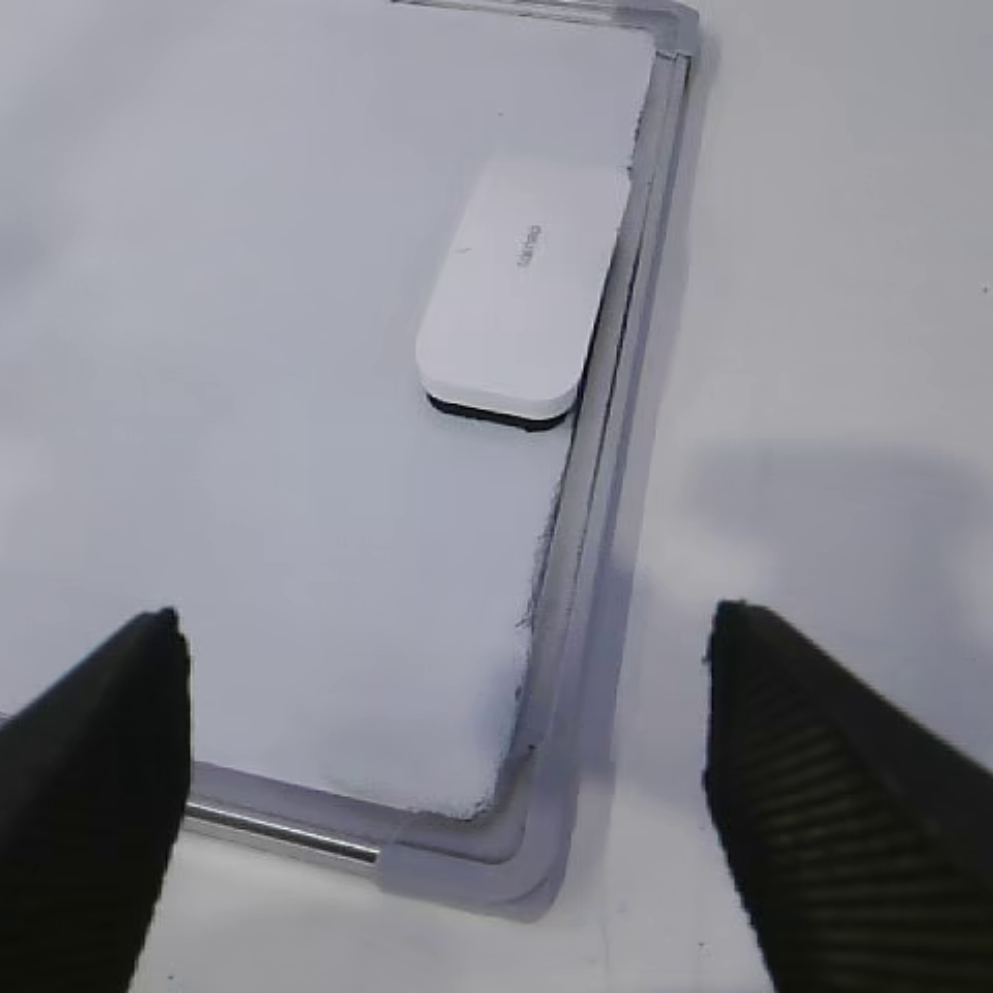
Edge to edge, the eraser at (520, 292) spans 0.062 m.
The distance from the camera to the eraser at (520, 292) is 0.380 m.
